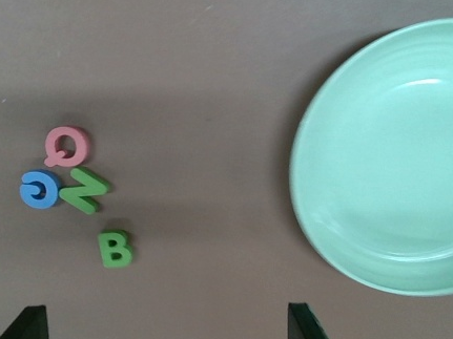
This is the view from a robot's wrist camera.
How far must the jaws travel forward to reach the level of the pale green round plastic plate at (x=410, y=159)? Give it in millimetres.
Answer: 142 millimetres
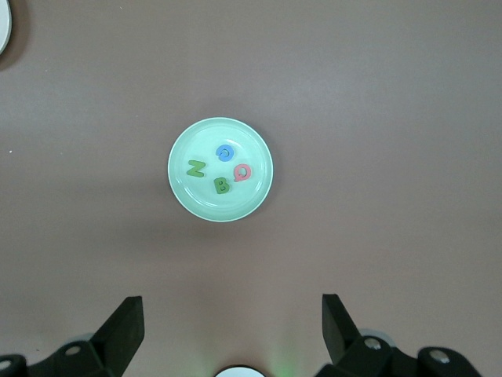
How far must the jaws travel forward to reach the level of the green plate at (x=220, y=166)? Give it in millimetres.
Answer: 438 millimetres
